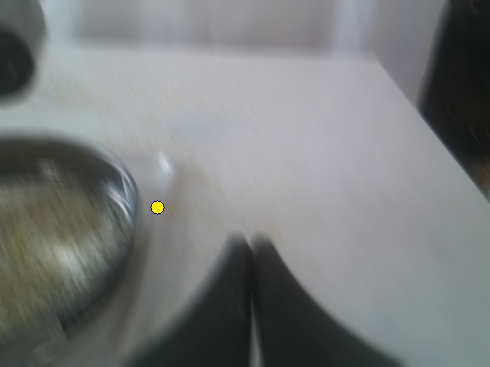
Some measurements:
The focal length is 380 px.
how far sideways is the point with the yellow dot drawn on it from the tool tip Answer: left 0.080 meters
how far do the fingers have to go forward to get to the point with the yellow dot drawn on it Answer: 0.217 meters
